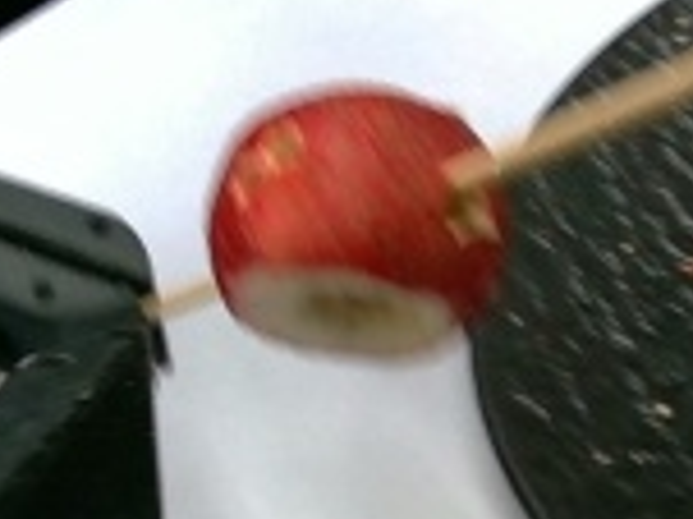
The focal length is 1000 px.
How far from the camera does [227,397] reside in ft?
0.80

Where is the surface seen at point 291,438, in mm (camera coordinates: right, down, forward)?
(-12, 41, 224)

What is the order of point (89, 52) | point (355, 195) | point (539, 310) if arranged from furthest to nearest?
point (89, 52) → point (539, 310) → point (355, 195)

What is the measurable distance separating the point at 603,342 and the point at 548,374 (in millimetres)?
13

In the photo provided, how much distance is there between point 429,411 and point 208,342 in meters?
0.07

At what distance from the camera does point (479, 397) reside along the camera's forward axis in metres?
0.18

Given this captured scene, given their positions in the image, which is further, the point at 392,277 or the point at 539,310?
the point at 539,310

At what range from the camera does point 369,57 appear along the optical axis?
1.094 ft

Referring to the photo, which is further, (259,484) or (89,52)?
(89,52)

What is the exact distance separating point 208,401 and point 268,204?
0.14m

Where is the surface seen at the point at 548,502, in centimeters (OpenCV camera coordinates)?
(3.3, 3.9, 15.6)

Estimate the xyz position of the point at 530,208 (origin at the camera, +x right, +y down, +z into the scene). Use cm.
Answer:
(3.9, -1.0, 21.0)

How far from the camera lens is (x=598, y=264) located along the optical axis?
0.647 feet

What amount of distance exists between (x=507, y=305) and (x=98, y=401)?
121 millimetres

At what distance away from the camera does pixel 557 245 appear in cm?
20.3

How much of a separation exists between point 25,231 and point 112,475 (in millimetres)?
70

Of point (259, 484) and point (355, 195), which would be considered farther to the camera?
point (259, 484)

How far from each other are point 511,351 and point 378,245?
80mm

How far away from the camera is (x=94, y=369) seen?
0.285 ft

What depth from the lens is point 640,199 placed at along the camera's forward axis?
20.7 centimetres

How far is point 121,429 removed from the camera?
0.09 m

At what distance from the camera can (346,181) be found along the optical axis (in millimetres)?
112

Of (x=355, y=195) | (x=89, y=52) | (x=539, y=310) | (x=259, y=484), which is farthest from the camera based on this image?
(x=89, y=52)
